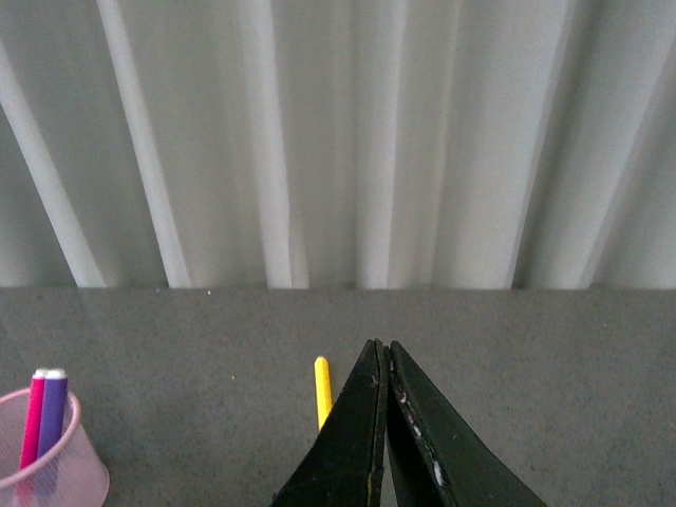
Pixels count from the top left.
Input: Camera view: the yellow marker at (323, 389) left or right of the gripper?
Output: Should be left.
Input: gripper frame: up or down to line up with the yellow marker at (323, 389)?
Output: You'd move down.
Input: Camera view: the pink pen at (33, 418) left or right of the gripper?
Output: Should be left.
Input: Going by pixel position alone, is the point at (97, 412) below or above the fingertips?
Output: The point at (97, 412) appears below the fingertips in the camera image.
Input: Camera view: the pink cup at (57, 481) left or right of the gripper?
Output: Should be left.
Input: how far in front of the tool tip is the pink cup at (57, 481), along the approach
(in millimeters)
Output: It's 109 millimeters.
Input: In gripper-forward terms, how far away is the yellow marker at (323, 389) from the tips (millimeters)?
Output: It's 242 millimeters.
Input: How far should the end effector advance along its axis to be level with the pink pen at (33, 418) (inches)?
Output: Approx. 5.4 inches.
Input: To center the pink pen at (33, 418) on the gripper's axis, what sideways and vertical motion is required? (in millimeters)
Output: You'd move 242 millimeters to the left and 197 millimeters down.
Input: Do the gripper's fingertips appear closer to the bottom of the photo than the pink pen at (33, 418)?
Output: No.
